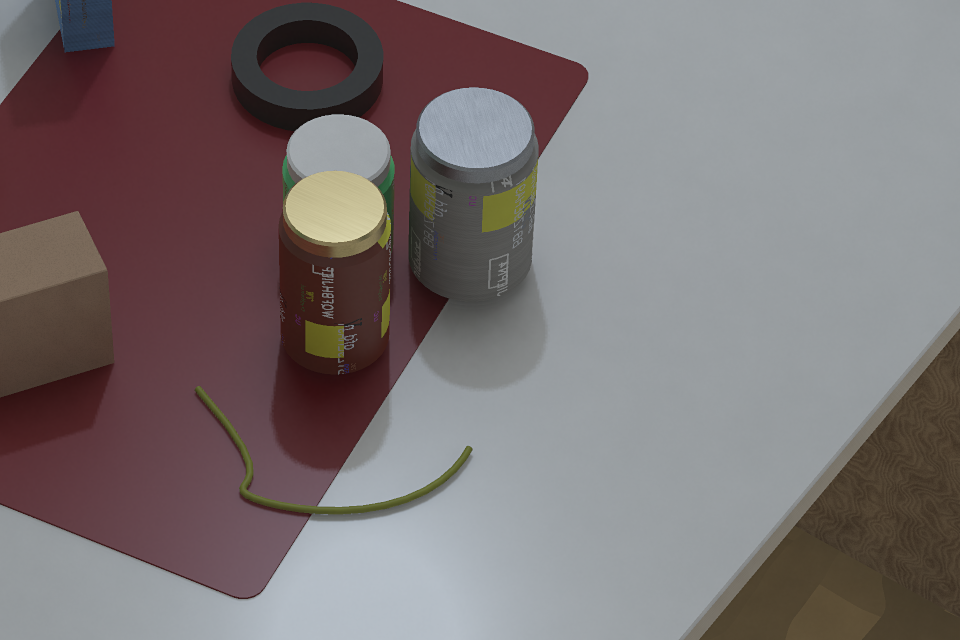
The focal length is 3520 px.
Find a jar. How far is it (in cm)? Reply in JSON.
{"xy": [334, 272], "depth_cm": 238.0}
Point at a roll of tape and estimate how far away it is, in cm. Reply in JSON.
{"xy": [298, 30], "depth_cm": 267.5}
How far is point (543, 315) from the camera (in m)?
2.513
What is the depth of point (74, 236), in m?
2.414
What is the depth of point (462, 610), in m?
2.338
